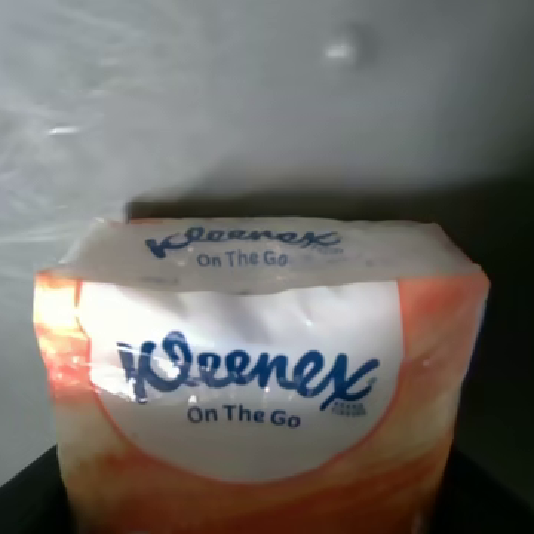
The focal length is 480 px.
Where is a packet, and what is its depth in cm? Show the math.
Pixel: (257, 340)
Edge pixels: (48, 375), (463, 375)
Size in pixels = 463 - 48 = 415 px
Actual size ≈ 5.4 cm
Depth = focal length * actual size / size in pixels = 480 * 5.4 / 415 = 6.2 cm
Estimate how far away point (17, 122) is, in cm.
7.6
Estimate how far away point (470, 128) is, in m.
0.073
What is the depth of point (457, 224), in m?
0.079
